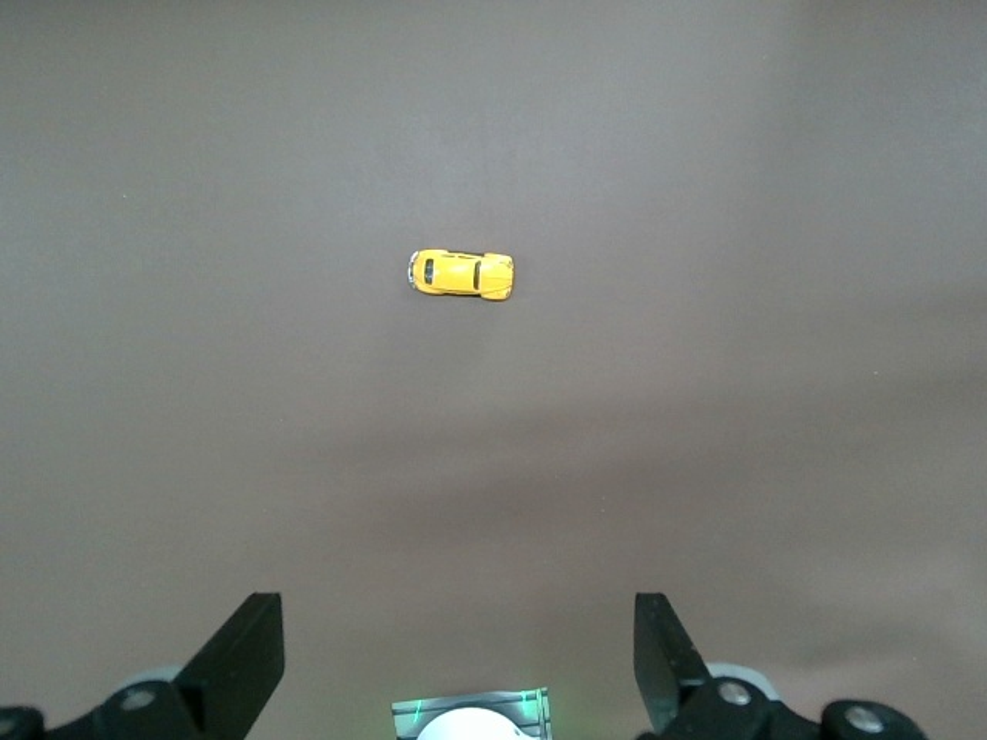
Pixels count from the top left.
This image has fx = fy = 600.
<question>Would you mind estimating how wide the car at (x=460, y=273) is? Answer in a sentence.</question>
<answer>My estimate is 4.3 centimetres.</answer>
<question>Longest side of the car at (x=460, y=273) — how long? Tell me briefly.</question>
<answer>Looks like 11.0 centimetres.</answer>
